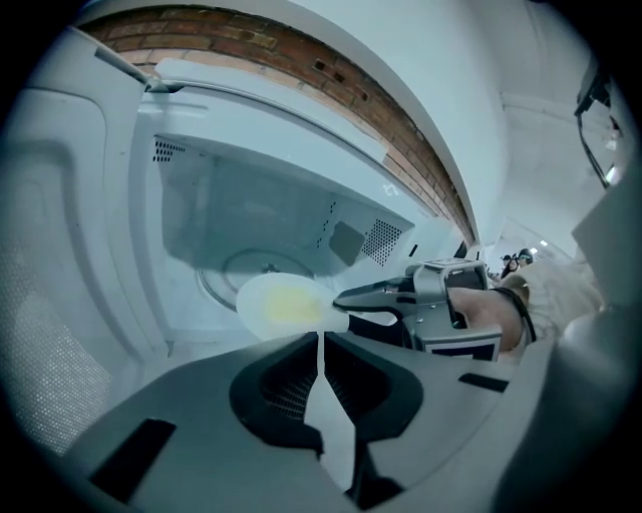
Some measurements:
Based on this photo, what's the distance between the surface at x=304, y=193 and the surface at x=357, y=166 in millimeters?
approximately 269 millimetres
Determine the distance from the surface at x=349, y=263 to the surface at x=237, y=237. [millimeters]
approximately 260 millimetres
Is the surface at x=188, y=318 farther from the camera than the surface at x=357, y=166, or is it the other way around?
the surface at x=188, y=318
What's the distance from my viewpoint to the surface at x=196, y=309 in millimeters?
approximately 148 millimetres
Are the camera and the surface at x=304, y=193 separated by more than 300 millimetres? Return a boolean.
true
